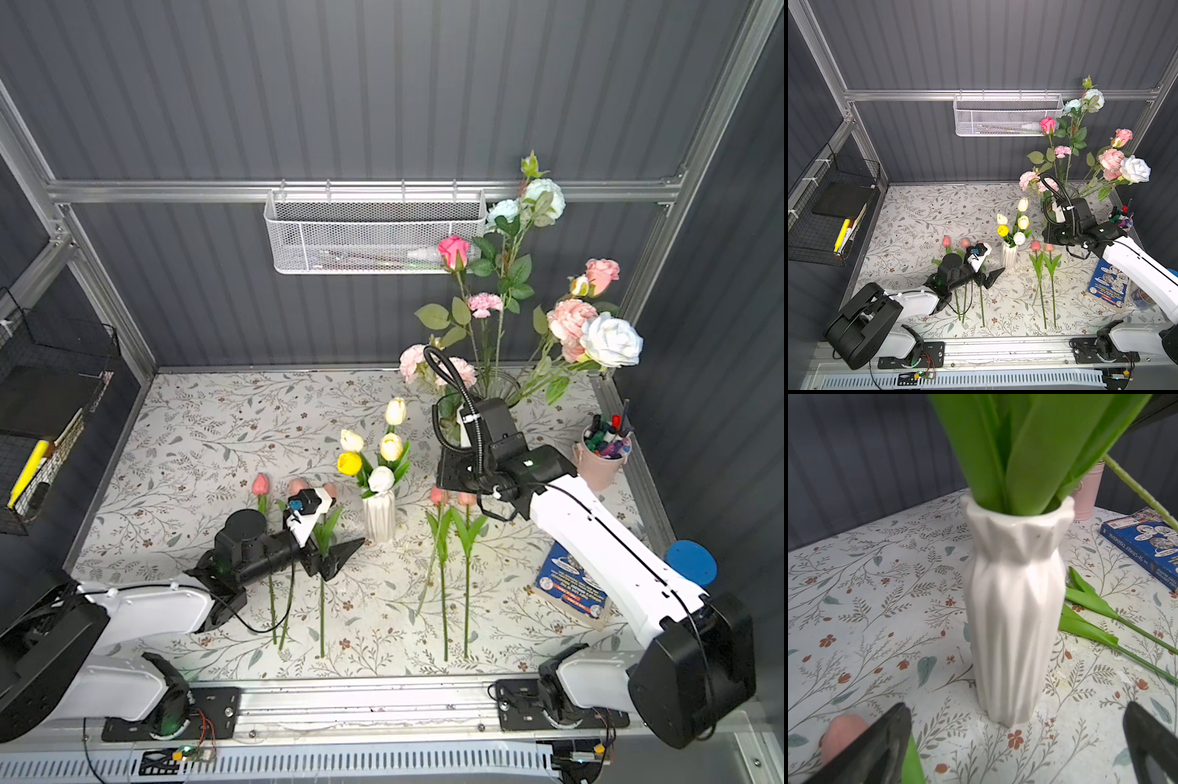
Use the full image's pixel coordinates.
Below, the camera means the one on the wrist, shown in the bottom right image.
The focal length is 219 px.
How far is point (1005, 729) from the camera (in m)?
0.20
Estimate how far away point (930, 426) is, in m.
0.53
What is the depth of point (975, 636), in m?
0.13
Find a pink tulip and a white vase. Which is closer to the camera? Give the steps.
Pink tulip: pixel (844, 734), depth ≈ 16.2 cm
White vase: pixel (1012, 613), depth ≈ 10.6 cm
Compare the depths: 10.6 < 16.2
Closer: white vase
